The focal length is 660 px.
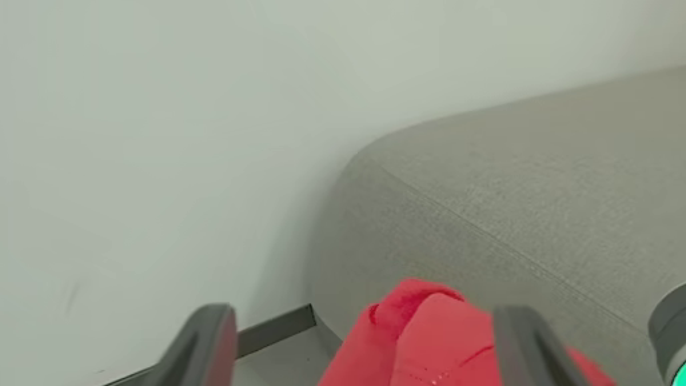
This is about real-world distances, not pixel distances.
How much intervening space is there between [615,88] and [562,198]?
0.426 m

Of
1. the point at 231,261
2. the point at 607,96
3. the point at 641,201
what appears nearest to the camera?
the point at 641,201

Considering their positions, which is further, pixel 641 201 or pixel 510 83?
pixel 510 83

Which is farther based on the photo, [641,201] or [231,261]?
[231,261]

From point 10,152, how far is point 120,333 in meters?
0.259

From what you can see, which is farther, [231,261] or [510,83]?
[510,83]

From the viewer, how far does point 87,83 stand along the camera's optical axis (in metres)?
0.574

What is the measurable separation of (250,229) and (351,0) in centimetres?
28.4

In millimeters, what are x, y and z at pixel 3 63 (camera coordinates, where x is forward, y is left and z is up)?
(524, 262, 99)

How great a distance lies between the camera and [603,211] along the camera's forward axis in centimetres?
61.1

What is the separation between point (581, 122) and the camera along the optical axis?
807 mm

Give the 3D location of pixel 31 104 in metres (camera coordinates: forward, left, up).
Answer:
(0.553, 0.255, 0.071)

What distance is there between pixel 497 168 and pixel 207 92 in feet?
0.980

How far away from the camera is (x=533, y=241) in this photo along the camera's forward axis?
0.590m

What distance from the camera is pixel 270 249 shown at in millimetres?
826

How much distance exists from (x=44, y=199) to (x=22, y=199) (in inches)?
0.78

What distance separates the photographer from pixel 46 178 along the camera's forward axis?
0.591m

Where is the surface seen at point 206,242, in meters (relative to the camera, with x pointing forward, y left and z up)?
(0.749, 0.154, -0.057)

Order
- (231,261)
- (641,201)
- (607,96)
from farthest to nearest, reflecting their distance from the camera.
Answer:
(607,96) → (231,261) → (641,201)

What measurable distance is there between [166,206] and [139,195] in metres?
0.036

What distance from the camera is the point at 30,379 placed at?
2.246 ft

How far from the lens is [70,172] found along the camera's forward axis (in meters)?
0.603

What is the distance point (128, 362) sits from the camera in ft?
2.499
